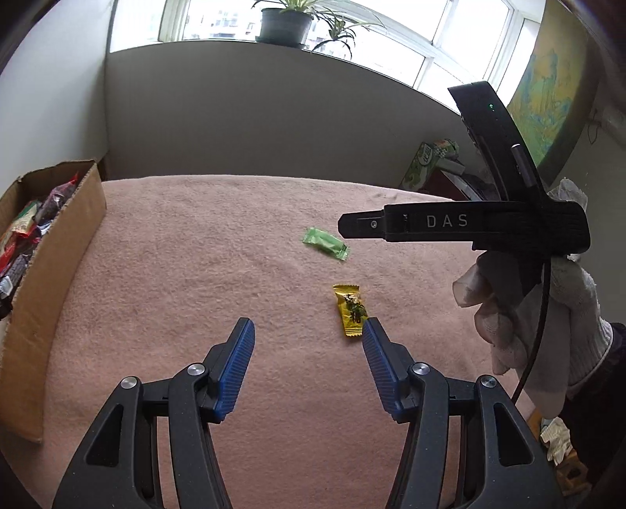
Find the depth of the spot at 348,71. Roughly 55.3 centimetres from the viewpoint.
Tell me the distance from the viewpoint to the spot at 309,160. Estimated at 77.6 centimetres.
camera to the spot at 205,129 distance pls About 58.6 centimetres.
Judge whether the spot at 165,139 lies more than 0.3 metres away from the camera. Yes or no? yes
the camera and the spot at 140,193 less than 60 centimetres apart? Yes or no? yes
